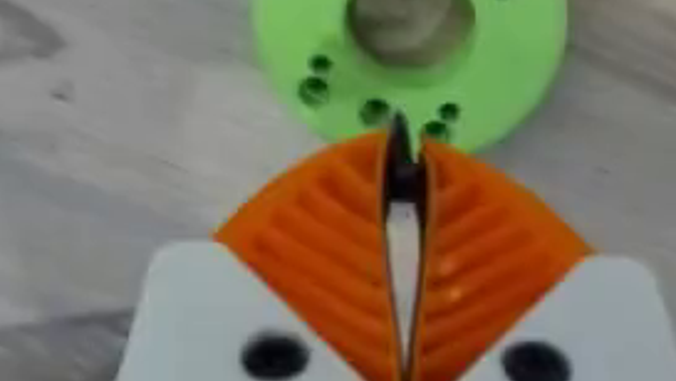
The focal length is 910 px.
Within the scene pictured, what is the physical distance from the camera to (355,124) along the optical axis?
27.3 centimetres

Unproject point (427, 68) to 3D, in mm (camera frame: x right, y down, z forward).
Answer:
(27, -37, 270)

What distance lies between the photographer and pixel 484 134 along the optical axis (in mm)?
269

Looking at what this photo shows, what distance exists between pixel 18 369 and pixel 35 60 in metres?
0.13

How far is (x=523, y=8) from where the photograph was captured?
251 mm

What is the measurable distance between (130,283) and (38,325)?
42 millimetres

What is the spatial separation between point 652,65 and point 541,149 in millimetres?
44

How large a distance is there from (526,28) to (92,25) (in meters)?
0.14

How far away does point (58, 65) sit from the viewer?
294 millimetres

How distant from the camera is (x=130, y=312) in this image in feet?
1.12

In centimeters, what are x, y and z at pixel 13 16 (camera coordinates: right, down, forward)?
(-10.2, -5.5, 28.7)

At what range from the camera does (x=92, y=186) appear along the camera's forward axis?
0.32 m

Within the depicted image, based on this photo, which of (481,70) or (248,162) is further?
(248,162)

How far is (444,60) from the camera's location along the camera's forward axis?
0.27 meters

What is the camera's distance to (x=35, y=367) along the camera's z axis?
1.174 ft

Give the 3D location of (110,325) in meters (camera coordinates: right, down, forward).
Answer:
(-0.084, 0.049, 0.345)

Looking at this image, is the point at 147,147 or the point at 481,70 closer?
the point at 481,70

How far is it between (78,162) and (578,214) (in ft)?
0.56

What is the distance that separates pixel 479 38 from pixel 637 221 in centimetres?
9.2

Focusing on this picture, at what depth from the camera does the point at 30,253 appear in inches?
13.09
